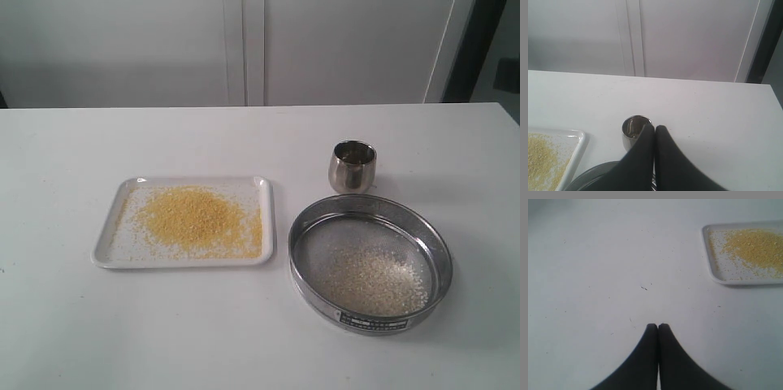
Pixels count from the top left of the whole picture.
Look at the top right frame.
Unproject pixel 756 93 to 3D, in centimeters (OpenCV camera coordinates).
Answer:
(32.7, 2.2, 63.9)

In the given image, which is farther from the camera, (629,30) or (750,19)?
(629,30)

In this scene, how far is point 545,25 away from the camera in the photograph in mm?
1174

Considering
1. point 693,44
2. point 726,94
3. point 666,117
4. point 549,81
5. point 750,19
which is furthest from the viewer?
point 693,44

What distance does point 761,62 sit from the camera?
3.446ft

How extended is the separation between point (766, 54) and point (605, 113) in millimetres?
867

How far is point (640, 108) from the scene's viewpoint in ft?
1.99

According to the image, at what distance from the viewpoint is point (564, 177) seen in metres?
0.44

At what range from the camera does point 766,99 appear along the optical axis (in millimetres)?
616

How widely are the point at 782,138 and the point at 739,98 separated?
0.535ft

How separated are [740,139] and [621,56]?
881 mm

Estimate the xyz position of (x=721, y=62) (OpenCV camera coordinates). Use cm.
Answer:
(37.7, -14.0, 111.9)

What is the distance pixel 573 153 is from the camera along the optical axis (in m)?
0.49

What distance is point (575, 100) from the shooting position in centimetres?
64.8

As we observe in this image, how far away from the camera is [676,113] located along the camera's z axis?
583 mm

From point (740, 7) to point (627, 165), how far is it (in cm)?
102.1

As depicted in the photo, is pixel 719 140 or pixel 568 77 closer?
pixel 719 140
